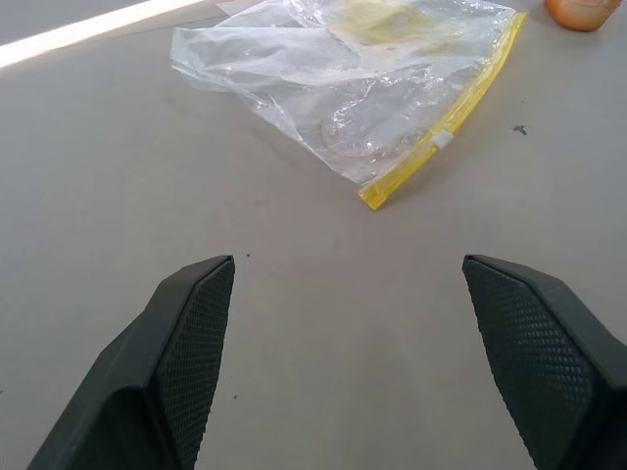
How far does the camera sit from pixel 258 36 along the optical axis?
0.26 metres

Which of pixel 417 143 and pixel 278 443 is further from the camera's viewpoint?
pixel 417 143

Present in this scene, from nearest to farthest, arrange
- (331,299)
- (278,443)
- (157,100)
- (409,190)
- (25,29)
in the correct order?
1. (278,443)
2. (331,299)
3. (409,190)
4. (157,100)
5. (25,29)

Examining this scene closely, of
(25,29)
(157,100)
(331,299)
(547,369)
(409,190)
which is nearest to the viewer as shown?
(547,369)

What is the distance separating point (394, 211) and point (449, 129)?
0.07 m

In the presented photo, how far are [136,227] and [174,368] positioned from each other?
107 mm

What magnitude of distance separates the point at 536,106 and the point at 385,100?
8.3cm

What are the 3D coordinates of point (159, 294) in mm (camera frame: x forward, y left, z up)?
(74, 29, -11)

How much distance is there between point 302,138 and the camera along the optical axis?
0.19m

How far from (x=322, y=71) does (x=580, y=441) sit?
0.722 feet

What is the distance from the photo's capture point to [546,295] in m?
0.07

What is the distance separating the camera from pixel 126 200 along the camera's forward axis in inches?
6.49

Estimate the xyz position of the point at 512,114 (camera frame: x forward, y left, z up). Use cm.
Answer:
(20.8, -10.7, 6.7)

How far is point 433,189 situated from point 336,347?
0.09 meters

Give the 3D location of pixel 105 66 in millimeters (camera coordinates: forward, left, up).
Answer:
(238, 128, 107)

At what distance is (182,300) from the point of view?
7.2cm

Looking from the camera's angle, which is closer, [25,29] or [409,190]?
[409,190]

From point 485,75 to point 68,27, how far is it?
28.5 centimetres

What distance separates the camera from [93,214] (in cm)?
15.9

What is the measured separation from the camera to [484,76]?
0.759 ft

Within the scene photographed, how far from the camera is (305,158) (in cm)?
18.5

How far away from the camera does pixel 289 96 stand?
0.713 feet

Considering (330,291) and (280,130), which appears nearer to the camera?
(330,291)
